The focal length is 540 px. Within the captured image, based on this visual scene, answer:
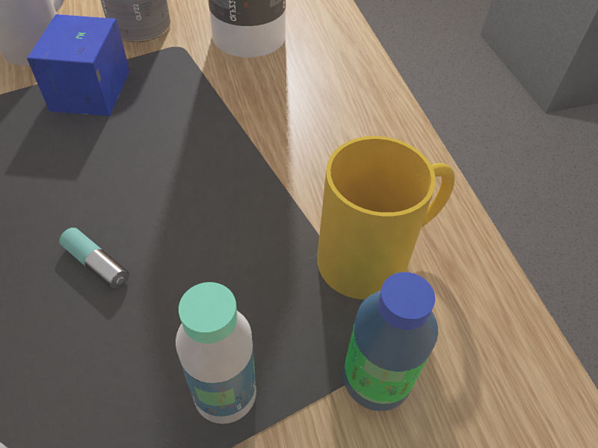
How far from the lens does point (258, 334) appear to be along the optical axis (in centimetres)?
41.0

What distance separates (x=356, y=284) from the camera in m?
0.416

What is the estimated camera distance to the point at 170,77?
59.7 cm

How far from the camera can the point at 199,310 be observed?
11.17 inches

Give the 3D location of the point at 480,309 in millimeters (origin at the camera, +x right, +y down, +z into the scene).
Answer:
(144, 68, 431)

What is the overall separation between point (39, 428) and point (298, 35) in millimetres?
500

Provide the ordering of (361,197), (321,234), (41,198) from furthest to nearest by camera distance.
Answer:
1. (41,198)
2. (361,197)
3. (321,234)

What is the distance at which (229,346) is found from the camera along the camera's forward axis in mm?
296

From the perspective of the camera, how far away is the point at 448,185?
418 millimetres

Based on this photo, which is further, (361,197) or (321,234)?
(361,197)

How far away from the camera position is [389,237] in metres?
0.367

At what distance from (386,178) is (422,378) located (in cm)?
15.3

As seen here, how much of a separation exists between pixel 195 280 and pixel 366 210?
0.538ft

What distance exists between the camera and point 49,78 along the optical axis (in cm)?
52.2

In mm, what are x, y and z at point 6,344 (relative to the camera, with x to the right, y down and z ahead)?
(-216, 89, 399)

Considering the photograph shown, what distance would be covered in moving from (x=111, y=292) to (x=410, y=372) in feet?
0.791

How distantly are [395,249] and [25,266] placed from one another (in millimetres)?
297

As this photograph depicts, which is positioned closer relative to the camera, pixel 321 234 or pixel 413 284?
pixel 413 284

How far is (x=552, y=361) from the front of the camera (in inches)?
15.96

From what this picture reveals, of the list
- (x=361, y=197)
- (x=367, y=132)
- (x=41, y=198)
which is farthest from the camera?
(x=367, y=132)

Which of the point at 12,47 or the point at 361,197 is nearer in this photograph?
the point at 361,197

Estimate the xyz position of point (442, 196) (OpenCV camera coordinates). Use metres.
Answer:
(0.114, -0.022, 0.430)

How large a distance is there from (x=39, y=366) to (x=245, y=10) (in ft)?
1.324
